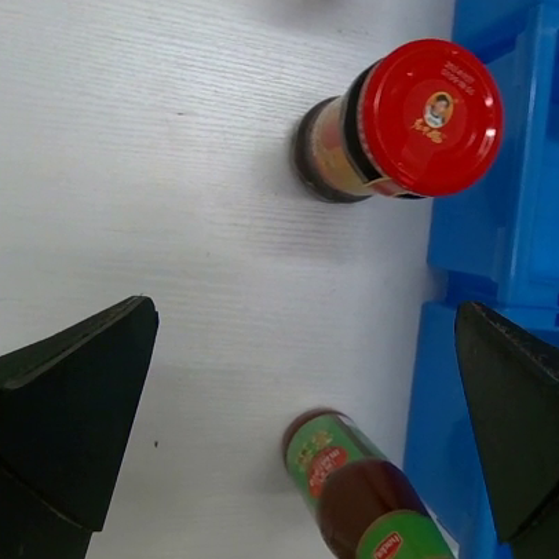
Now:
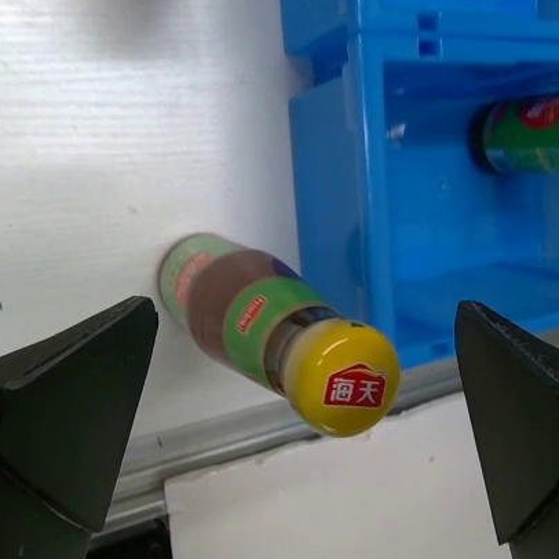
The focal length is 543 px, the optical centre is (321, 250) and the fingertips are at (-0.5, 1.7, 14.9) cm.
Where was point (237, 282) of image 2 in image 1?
[374, 505]
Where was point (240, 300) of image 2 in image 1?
[377, 529]
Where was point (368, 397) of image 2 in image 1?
out of view
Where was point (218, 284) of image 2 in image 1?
[355, 498]
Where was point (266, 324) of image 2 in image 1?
out of view
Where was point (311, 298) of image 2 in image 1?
[440, 549]
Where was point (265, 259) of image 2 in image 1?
[396, 481]
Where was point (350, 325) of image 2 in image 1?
out of view
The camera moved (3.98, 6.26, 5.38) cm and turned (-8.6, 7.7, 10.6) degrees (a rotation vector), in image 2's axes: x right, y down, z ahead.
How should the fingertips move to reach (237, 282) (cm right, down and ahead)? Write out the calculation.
In image 1: (374, 505)
Lens distortion: small
Corrected for the turn = (374, 505) rotated by (8.6, -7.7, -10.6) degrees = (336, 404)
Shift in y = 404 - 282 = 122 px
Pixels from centre = 404 - 250 = 154 px
Depth = (focal length * move down - pixels from centre * move ahead) / shift = (543 * 6.26 - 154 * 5.38) / 122 = (3399.18 - 828.52) / 122 = 2570.66 / 122 = 21.1 cm
Right of the camera = (x - centre x) * depth / focal length = (237 - 321) * 21.1 / 543 = -3.3 cm
Down from the camera = (y - centre y) * depth / focal length = (282 - 250) * 21.1 / 543 = 1.2 cm
Offset = (right, down, depth) - fingertips = (-3.3, 1.2, 21.1) - (-0.5, 1.7, 14.9) = (-2.8, -0.5, 6.2) cm
Between the fingers? no
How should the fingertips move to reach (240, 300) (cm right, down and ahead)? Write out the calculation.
In image 1: (377, 529)
Lens distortion: small
Corrected for the turn = (377, 529) rotated by (8.6, -7.7, -10.6) degrees = (343, 424)
Shift in y = 424 - 300 = 124 px
Pixels from centre = 424 - 250 = 174 px
Depth = (focal length * move down - pixels from centre * move ahead) / shift = (543 * 6.26 - 174 * 5.38) / 124 = (3399.18 - 936.12) / 124 = 2463.06 / 124 = 19.9 cm
Right of the camera = (x - centre x) * depth / focal length = (240 - 321) * 19.9 / 543 = -3.0 cm
Down from the camera = (y - centre y) * depth / focal length = (300 - 250) * 19.9 / 543 = 1.8 cm
Offset = (right, down, depth) - fingertips = (-3.0, 1.8, 19.9) - (-0.5, 1.7, 14.9) = (-2.5, 0.1, 5.0) cm
Between the fingers? no
